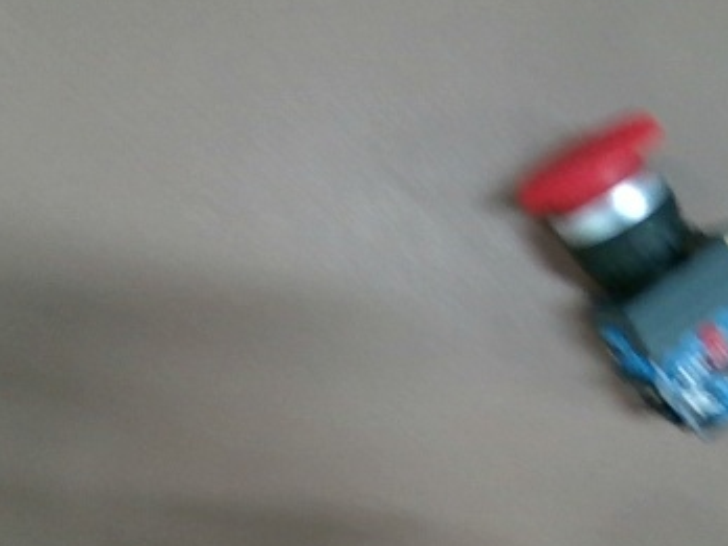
I'm checking: pixel (208,455) further than 9 centimetres from the camera? (yes/no)
Answer:
yes
Between the red push button at (651,264) and pixel (319,408), what's the distance?
Answer:
About 9.5 centimetres.
What's the 3D distance pixel (78,197) to pixel (208,455)?
Answer:
Around 7.6 centimetres, point to point.
Say the depth of the red push button at (651,264).
Answer:
Roughly 20.5 centimetres from the viewpoint.
